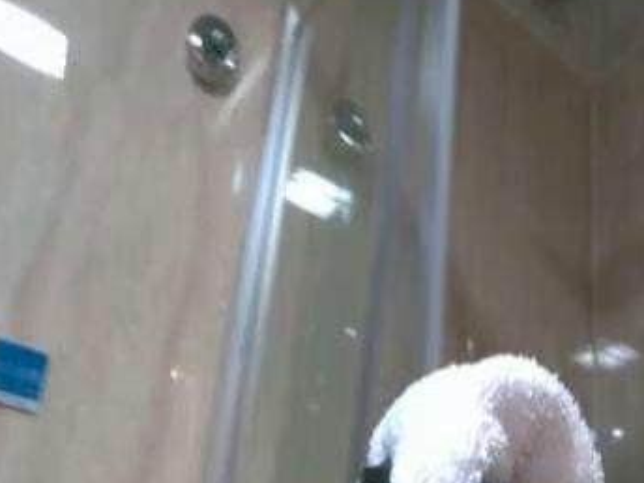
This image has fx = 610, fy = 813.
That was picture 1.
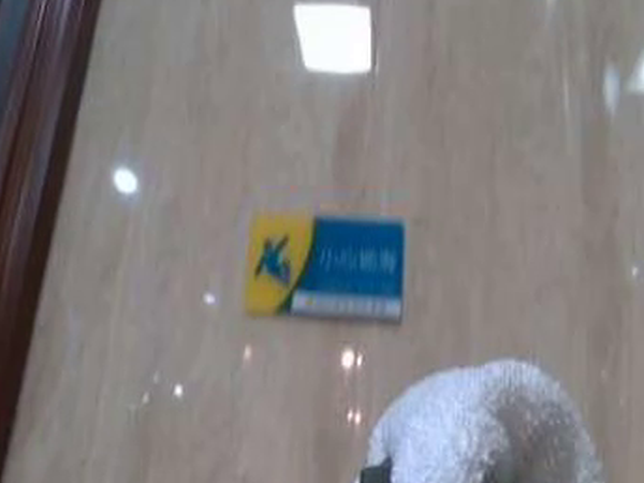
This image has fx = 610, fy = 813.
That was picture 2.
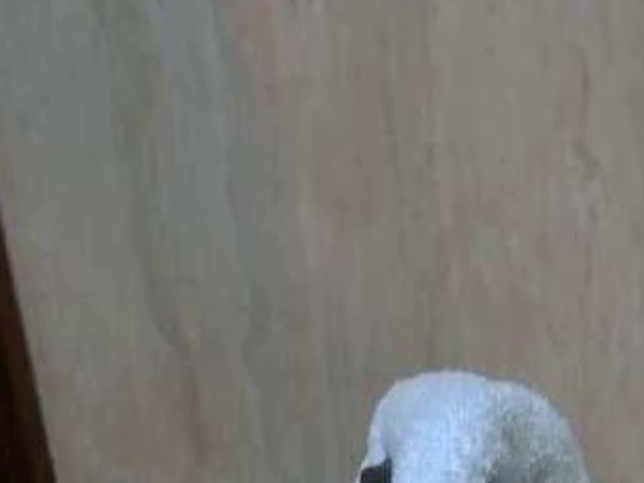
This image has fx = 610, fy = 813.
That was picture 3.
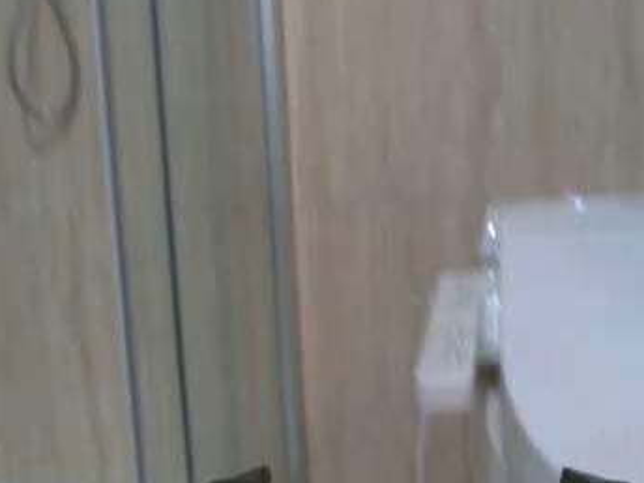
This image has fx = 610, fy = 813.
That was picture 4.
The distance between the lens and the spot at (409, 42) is 41.2 inches.
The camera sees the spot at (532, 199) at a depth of 39.3 inches.
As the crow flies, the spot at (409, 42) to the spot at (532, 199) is 11.5 inches.
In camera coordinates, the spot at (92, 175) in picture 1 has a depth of 36.1 inches.
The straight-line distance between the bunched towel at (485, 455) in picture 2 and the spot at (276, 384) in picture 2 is 10.7 inches.
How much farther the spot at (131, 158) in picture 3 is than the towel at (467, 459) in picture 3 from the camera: 7.4 inches.
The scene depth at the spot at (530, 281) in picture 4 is 26.1 inches.
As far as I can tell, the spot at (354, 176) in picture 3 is 13.0 inches from the camera.
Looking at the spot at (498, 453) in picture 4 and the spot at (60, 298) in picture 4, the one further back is the spot at (60, 298) in picture 4.
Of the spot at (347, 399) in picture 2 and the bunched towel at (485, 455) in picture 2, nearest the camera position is the bunched towel at (485, 455) in picture 2.
